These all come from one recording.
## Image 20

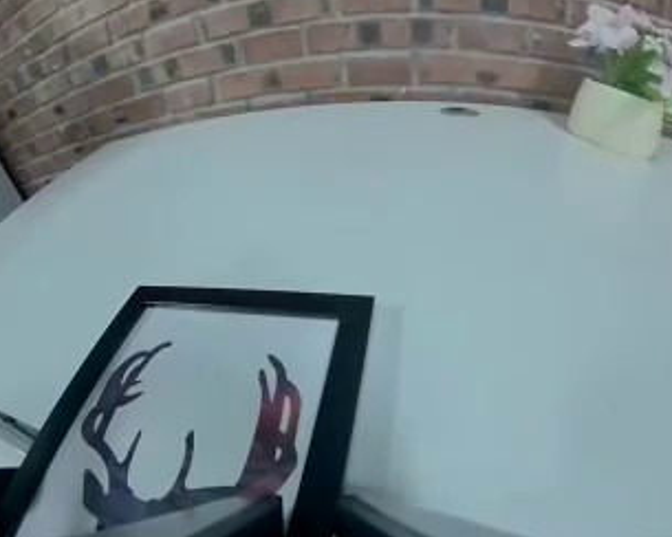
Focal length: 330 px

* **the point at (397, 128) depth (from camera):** 17 inches
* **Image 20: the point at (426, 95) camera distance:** 22 inches
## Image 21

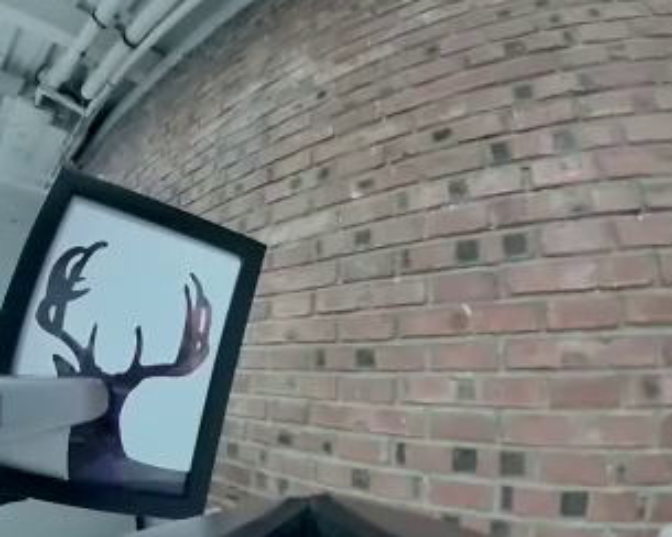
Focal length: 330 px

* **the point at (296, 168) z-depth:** 33 inches
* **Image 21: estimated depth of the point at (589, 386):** 16 inches
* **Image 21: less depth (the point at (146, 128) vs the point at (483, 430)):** The point at (483, 430)
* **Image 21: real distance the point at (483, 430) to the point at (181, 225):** 20 inches
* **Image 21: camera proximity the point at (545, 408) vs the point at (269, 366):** The point at (545, 408)
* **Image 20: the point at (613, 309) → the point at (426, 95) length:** 20 inches
